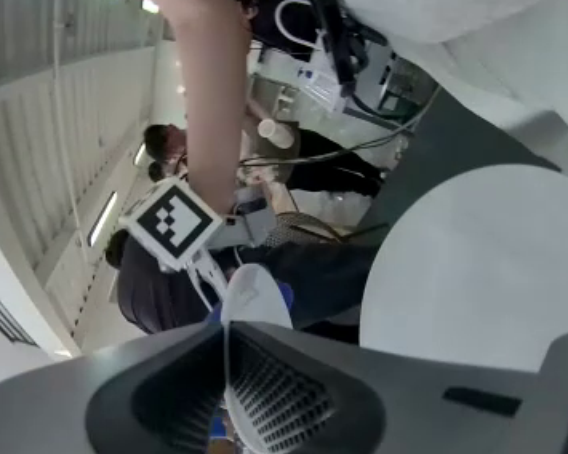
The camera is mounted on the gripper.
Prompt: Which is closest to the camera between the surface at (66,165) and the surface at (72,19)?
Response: surface at (72,19)

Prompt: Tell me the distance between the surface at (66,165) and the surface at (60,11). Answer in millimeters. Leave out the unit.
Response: 1692

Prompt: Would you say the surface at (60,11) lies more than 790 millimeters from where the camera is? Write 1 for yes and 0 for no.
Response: 1

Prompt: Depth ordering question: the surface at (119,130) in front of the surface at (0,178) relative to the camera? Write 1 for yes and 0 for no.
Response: 0

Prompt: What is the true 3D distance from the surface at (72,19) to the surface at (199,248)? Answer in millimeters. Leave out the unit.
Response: 2462

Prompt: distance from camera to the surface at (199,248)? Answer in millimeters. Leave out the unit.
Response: 213

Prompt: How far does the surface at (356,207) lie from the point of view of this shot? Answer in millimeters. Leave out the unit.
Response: 2329

